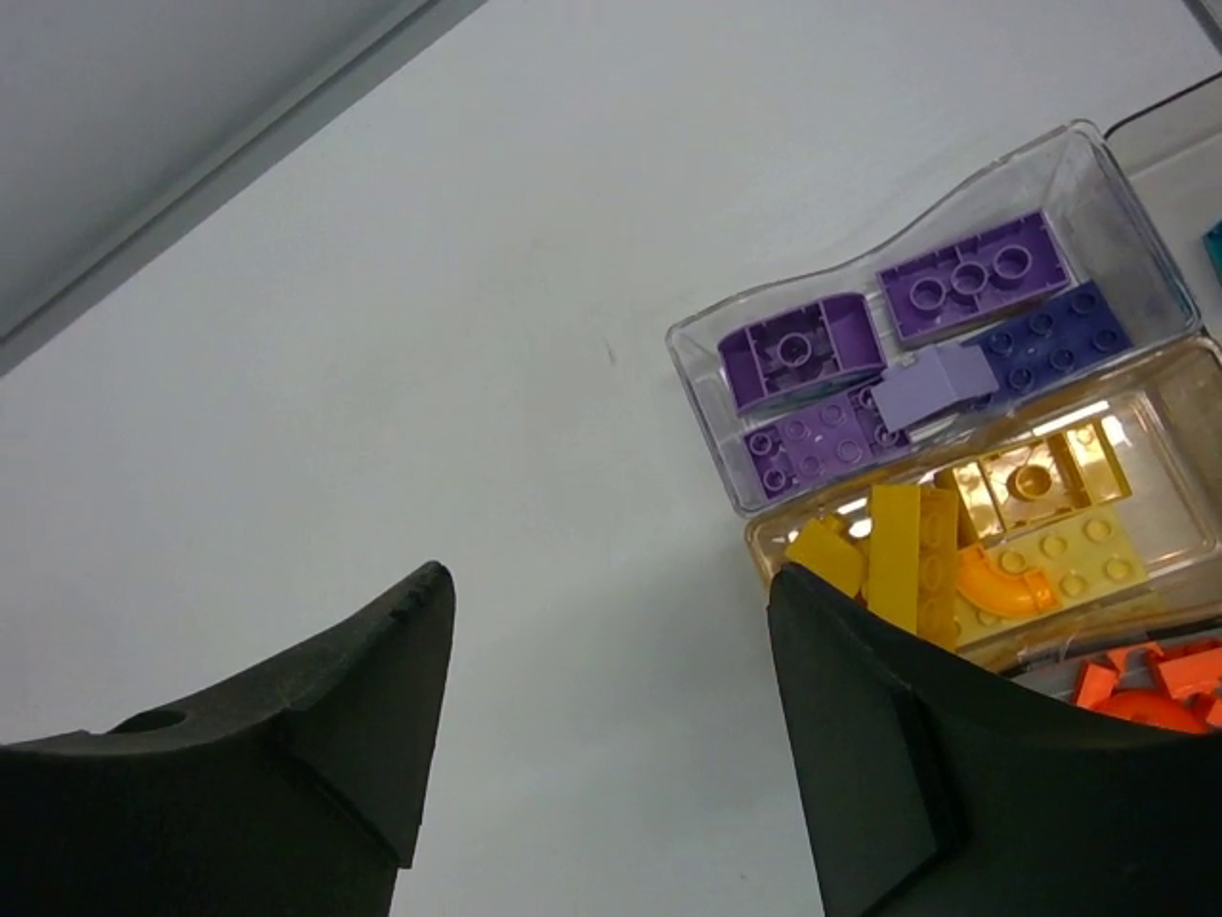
What distance is the purple lego near (951, 287) from the camera at? (Unit: centimetres) Number only.
29.5
how wide would u say the purple brick near (944, 377) is
(Unit: centimetres) Number only.
2.3
Length of the purple brick near (944, 377) (longest side)? (Unit: centimetres) Number only.
4.4
So how far away from us is the yellow lego near (821, 545) in this picture? (Unit: centimetres) Number only.
29.1
What is the direct line distance between the yellow lego near (821, 545) and the purple brick near (944, 377)? (Unit: centimetres) Number only.
7.7
